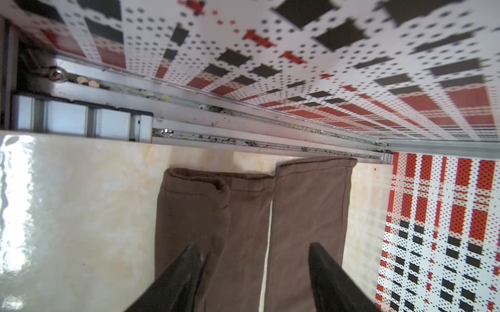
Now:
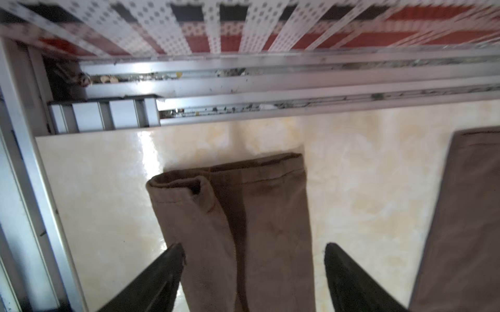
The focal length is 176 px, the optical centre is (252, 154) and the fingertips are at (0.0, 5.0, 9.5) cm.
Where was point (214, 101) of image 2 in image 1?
[201, 129]
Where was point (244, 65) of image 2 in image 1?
[222, 106]
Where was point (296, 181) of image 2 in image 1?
[267, 196]
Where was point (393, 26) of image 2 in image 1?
[317, 112]
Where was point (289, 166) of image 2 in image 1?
[266, 183]
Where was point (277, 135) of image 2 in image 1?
[250, 166]
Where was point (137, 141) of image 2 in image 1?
[133, 154]
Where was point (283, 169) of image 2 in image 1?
[262, 185]
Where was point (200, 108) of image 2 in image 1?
[188, 133]
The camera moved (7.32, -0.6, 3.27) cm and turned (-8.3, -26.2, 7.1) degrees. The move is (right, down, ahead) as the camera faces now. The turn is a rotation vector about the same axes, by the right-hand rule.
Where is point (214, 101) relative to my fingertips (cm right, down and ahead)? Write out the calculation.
Match in image 1: (201, 129)
Lens distortion: small
Without the rotation = (201, 129) rotated by (8.3, 26.2, -7.1) degrees = (278, 105)
Parallax in x = 278 − 214 = 64 px
Pixels from centre = 278 − 252 = 26 px
Depth = (focal length × move right − pixels from centre × move ahead) ÷ parallax = (176 × 7.32 − 26 × 3.27) ÷ 64 = (1288.32 − 85.02) ÷ 64 = 1203.3 ÷ 64 = 18.8 cm
Right of the camera ≈ -4.0 cm
Down from the camera ≈ -5.3 cm
From the fingertips = (right, down, depth) − fingertips = (-4.0, -5.3, 18.8) − (0.0, 5.0, 9.5) = (-4.0, -10.3, 9.3) cm
Between the fingers? no
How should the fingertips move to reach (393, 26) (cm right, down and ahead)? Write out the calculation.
Match in image 1: (317, 112)
Lens distortion: small
Without the rotation = (317, 112) rotated by (8.3, 26.2, -7.1) degrees = (435, 44)
Parallax in x = 435 − 393 = 42 px
Pixels from centre = 435 − 252 = 183 px
Depth = (focal length × move right − pixels from centre × move ahead) ÷ parallax = (176 × 7.32 − 183 × 3.27) ÷ 42 = (1288.32 − 598.41) ÷ 42 = 689.91 ÷ 42 = 16.4 cm
Right of the camera ≈ 13.2 cm
Down from the camera ≈ -11.2 cm
From the fingertips = (right, down, depth) − fingertips = (13.2, -11.2, 16.4) − (0.0, 5.0, 9.5) = (13.2, -16.2, 6.9) cm
Between the fingers? no
